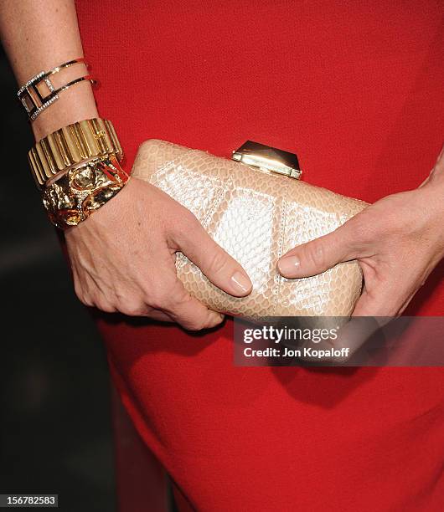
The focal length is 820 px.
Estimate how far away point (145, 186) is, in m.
0.576
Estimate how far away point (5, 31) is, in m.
0.613
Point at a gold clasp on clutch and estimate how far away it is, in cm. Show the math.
Location: (268, 159)
Edge pixels: (235, 150), (302, 171)
Span in the image = √((302 - 235)² + (171 - 150)²) = 70 px
Real span ≈ 5.1 cm
Depth = focal length × real span / span in the image = 820 × 5.1 / 70 = 59.7 cm
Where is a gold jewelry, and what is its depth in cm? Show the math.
Location: (73, 148)
Edge pixels: (30, 166), (115, 130)
Span in the image = √((115 - 30)² + (166 - 130)²) = 92 px
Real span ≈ 6.6 cm
Depth = focal length × real span / span in the image = 820 × 6.6 / 92 = 58.8 cm
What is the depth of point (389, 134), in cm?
62.3
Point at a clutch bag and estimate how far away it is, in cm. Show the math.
Location: (255, 226)
Edge pixels: (152, 139), (353, 308)
Span in the image = √((353 - 152)² + (308 - 139)²) = 263 px
Real span ≈ 18.6 cm
Depth = focal length × real span / span in the image = 820 × 18.6 / 263 = 58.0 cm
